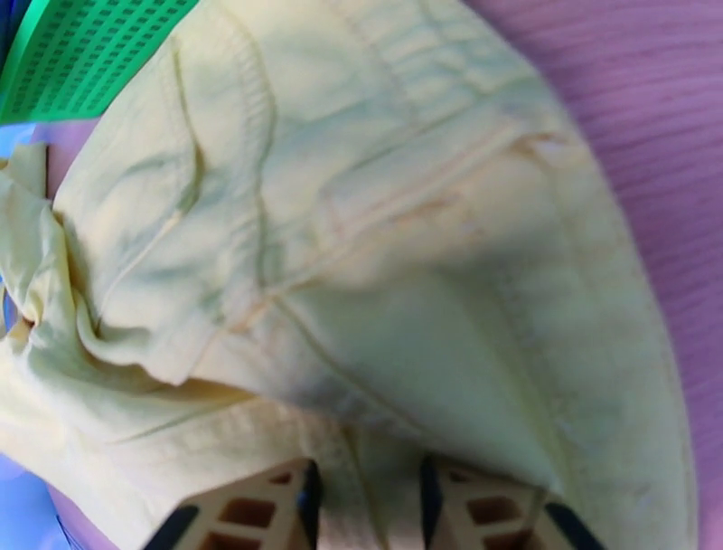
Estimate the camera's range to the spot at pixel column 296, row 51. The spot at pixel column 296, row 51 sits about 10.9 centimeters away.
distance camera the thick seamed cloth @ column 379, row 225 Somewhere near 9.1 centimeters.
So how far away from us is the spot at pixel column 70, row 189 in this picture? It's roughly 18.9 centimeters from the lens.
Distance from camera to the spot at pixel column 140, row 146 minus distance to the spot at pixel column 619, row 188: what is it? About 7.3 centimeters.
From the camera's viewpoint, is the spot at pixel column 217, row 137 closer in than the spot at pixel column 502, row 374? no
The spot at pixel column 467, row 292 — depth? The camera is 8.6 centimeters from the spot at pixel column 467, row 292.
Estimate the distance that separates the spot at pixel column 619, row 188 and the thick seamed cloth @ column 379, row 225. Best guess: 6.2 centimeters.
